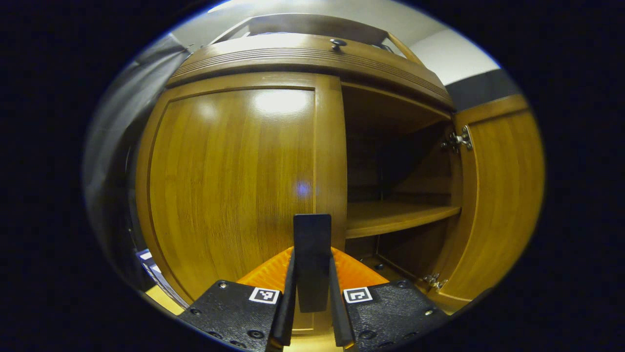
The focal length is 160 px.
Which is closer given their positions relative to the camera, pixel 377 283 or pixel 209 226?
pixel 377 283

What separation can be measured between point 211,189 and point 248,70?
16.3 cm

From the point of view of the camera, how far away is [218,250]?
123 mm

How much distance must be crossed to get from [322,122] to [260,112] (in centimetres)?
6.4

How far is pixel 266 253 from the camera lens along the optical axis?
13.2 cm

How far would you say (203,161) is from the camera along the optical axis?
0.126m

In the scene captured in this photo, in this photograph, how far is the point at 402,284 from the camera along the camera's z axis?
0.057 metres

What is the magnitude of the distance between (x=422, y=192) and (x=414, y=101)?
240mm

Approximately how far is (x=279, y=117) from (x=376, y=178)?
41.5cm

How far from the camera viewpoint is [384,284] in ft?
0.202

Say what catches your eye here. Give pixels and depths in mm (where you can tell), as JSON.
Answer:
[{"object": "dark upright handle", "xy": [312, 234], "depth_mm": 111}, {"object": "inner shelf", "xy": [400, 215]}]

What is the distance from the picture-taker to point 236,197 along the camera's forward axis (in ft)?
0.428

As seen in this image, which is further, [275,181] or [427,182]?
[427,182]

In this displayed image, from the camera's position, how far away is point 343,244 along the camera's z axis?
0.141m

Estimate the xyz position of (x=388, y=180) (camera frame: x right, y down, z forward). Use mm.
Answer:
(244, 7, 451)

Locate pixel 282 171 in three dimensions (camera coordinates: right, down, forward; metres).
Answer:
(-0.026, -0.008, 0.139)

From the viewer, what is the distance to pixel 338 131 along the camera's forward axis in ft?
0.483
